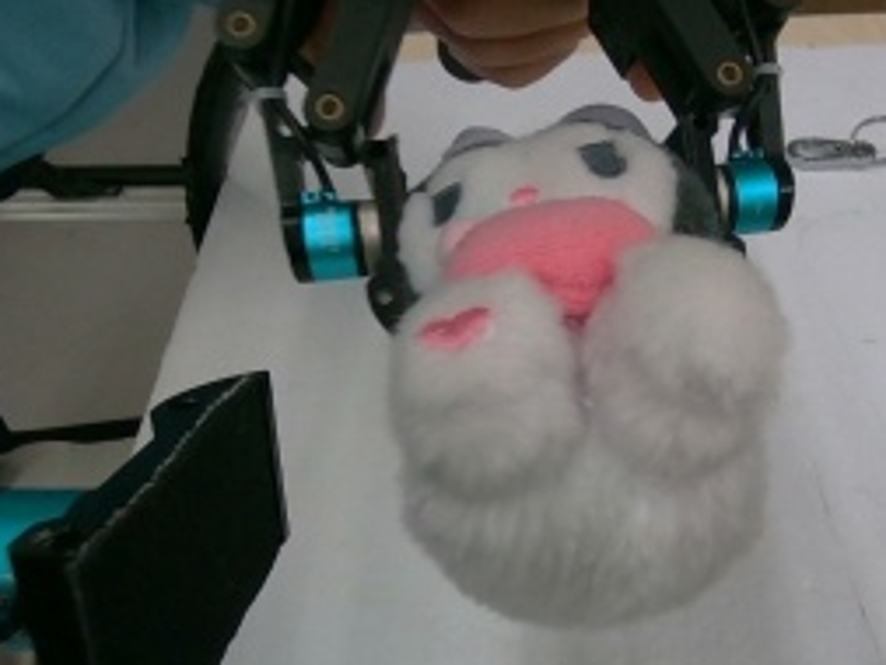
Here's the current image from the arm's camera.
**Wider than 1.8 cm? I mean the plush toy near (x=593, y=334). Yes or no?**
Yes

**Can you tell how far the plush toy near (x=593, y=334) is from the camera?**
8.9 cm

